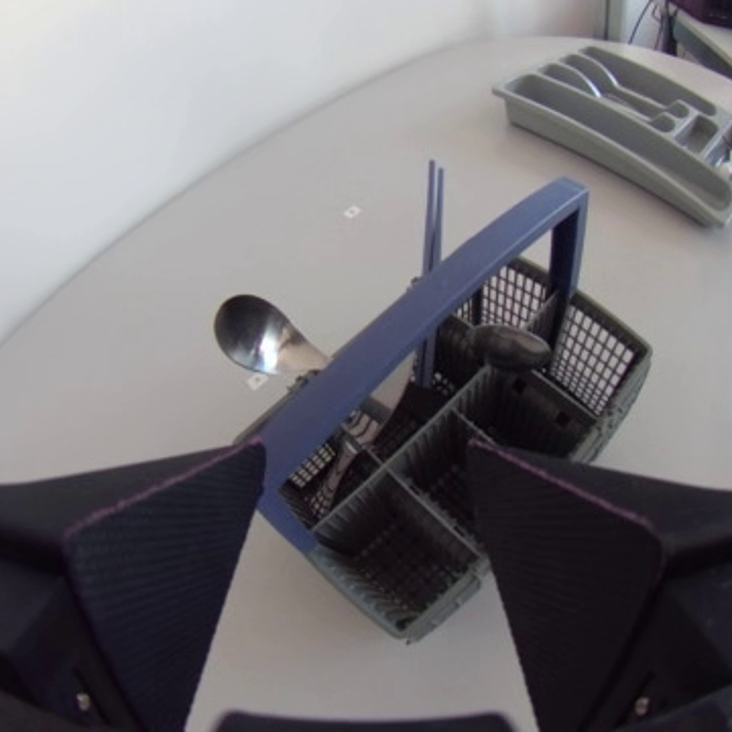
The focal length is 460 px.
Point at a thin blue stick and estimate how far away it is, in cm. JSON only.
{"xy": [432, 216], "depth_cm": 26.5}
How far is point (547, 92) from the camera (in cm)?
56.3
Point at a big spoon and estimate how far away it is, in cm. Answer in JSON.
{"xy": [251, 330], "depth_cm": 24.5}
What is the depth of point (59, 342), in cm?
52.3
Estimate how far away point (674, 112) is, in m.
0.508
